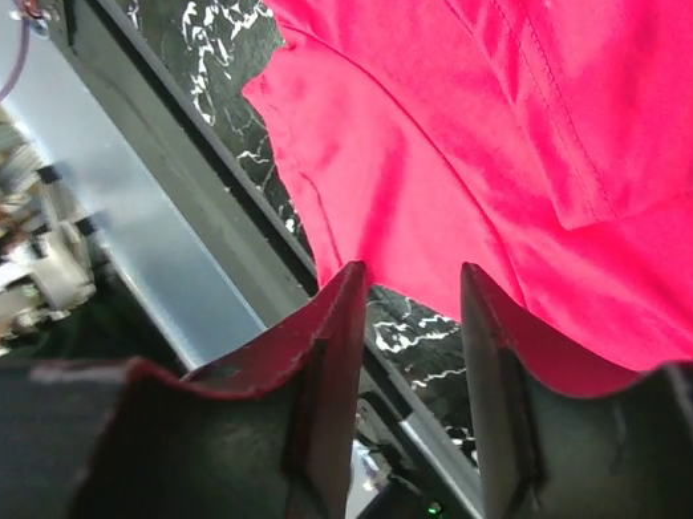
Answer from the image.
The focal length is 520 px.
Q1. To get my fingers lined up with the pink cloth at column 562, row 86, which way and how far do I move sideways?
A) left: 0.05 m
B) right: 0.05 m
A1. B) right: 0.05 m

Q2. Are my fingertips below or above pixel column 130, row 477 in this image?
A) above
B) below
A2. A) above

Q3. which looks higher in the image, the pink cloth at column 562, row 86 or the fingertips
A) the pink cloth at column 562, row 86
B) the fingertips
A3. A) the pink cloth at column 562, row 86

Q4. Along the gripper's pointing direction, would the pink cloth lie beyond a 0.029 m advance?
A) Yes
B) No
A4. A) Yes

